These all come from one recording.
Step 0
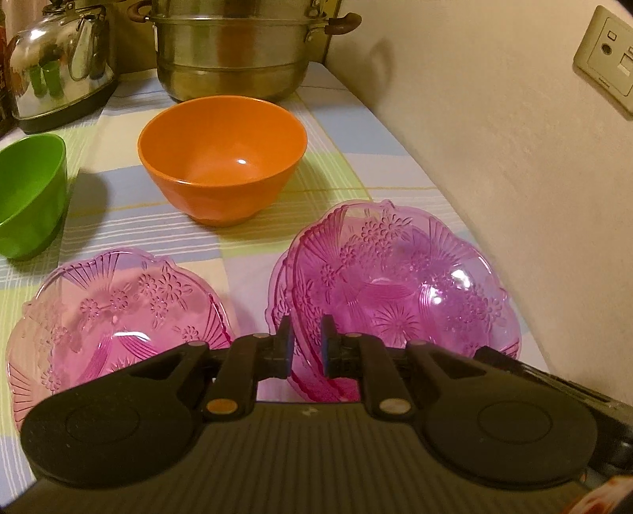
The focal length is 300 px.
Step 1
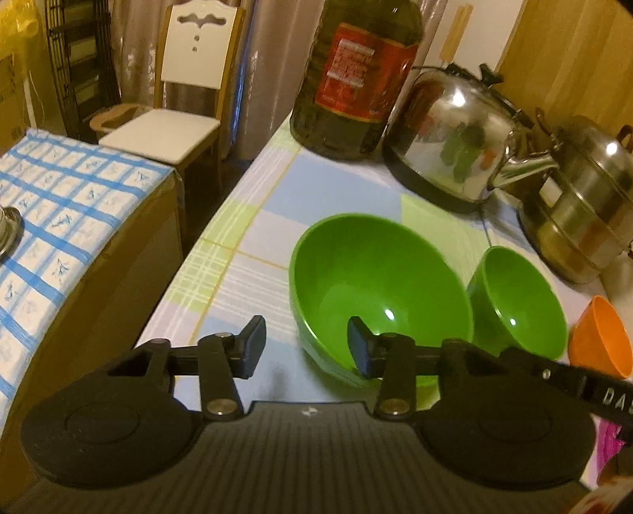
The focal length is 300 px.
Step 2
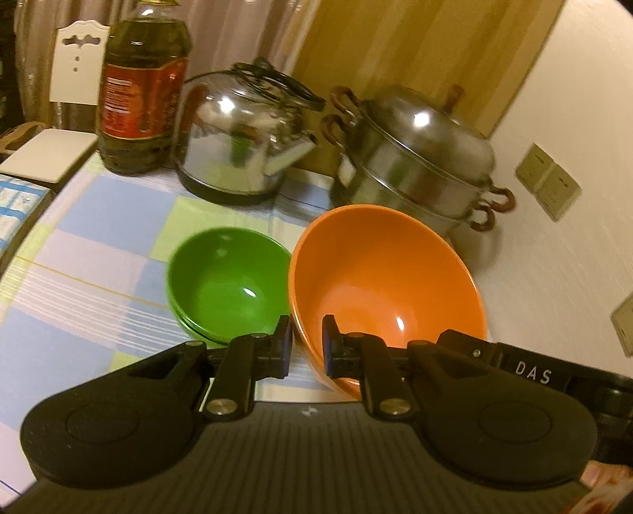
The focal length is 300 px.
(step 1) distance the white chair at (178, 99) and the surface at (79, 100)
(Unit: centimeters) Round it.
71 cm.
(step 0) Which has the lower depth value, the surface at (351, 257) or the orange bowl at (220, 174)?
The surface at (351, 257).
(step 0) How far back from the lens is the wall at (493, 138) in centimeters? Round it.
29 cm.
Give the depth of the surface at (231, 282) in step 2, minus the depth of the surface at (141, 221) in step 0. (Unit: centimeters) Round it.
12 cm.
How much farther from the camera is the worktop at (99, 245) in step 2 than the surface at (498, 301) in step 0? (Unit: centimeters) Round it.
16 cm.
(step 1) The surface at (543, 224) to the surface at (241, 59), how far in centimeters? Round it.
141 cm.
